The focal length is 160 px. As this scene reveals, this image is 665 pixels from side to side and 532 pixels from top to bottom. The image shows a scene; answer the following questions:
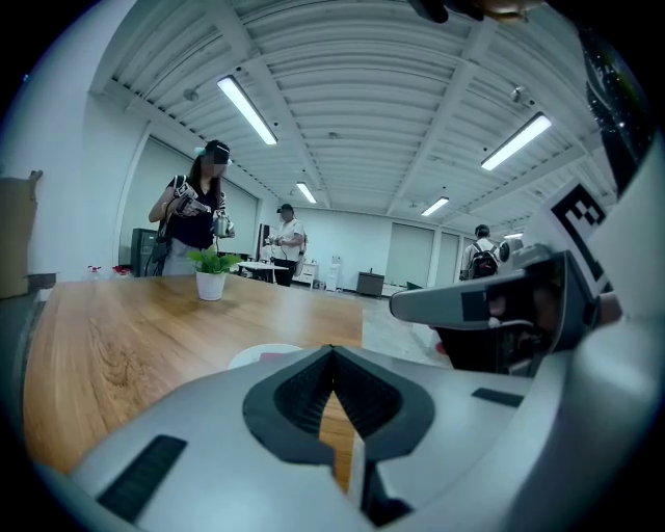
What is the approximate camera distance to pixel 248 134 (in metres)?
2.088

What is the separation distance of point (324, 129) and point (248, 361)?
281.1cm

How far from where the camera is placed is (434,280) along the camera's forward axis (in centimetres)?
417.1

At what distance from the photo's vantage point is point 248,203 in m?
4.095

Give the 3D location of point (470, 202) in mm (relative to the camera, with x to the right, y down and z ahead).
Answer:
(3319, -1554, 2880)

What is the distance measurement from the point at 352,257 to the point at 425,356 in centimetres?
349.4

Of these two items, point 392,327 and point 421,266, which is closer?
point 392,327

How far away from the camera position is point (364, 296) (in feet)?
14.646

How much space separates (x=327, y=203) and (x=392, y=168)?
226.7 cm

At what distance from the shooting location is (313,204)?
4.974m

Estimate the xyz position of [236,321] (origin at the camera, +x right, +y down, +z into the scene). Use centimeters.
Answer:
(-25.7, 14.8, 37.2)

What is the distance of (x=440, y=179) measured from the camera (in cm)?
251.0

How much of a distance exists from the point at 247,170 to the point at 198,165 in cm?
352.1

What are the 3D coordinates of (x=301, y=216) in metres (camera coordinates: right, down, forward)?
(-1.026, -1.719, 5.179)

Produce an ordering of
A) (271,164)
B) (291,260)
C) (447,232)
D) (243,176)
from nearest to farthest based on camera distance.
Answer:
(291,260) → (271,164) → (243,176) → (447,232)

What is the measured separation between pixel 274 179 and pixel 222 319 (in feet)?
14.297

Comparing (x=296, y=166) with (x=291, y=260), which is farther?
(x=296, y=166)

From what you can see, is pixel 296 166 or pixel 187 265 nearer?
pixel 187 265

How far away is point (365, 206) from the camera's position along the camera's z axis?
14.993ft

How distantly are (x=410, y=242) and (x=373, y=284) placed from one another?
171.1 centimetres

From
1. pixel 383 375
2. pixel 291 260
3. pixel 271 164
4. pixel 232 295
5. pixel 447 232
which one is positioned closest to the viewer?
pixel 383 375

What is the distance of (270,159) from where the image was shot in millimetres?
2861

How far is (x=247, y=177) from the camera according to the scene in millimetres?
3599
